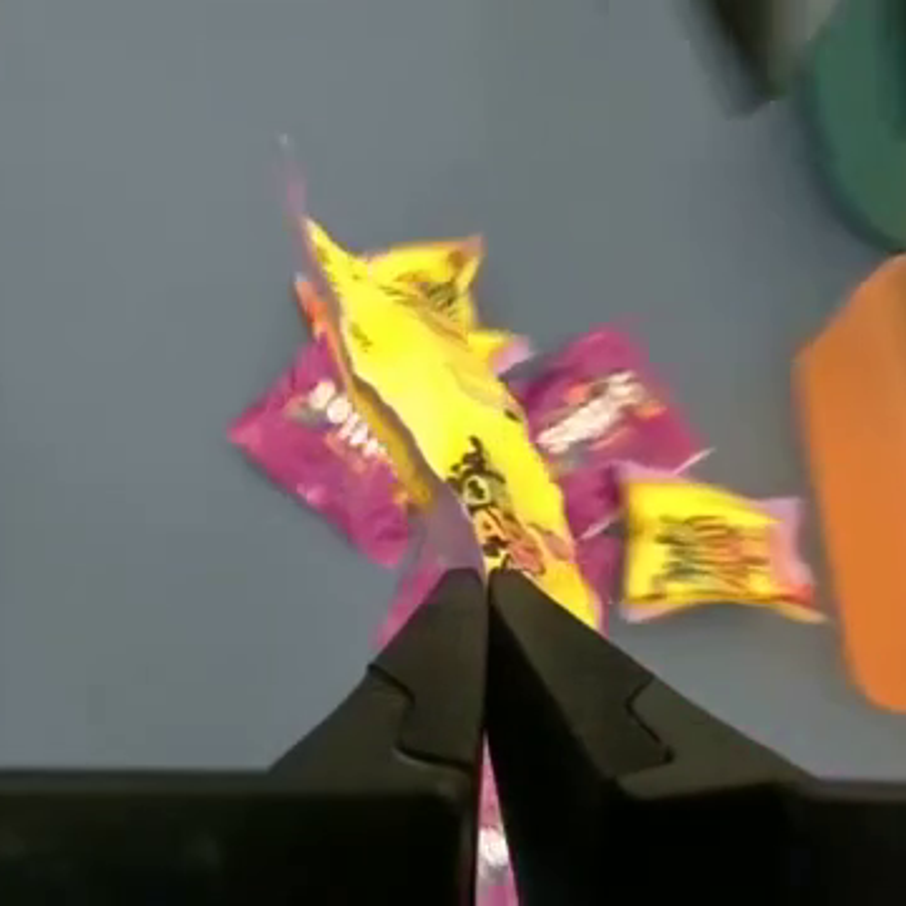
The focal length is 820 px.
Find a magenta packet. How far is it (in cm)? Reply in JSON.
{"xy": [303, 436], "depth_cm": 31.2}
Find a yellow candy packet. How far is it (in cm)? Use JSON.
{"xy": [713, 554], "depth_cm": 31.6}
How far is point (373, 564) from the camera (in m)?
0.31
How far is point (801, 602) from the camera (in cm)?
31.3
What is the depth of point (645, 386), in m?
0.36
